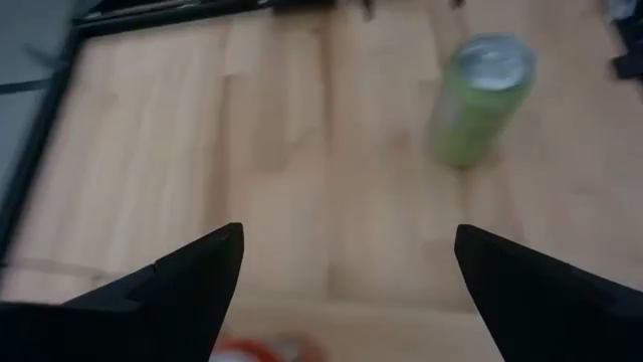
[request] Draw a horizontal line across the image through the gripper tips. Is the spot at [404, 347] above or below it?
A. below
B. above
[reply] A. below
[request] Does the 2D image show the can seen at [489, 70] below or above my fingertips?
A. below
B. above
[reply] B. above
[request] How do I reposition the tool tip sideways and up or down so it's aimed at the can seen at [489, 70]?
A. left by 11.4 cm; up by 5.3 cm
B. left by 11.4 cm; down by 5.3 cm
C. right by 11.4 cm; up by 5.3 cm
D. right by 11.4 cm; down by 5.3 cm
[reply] C. right by 11.4 cm; up by 5.3 cm
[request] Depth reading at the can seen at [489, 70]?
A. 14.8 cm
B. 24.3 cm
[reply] B. 24.3 cm
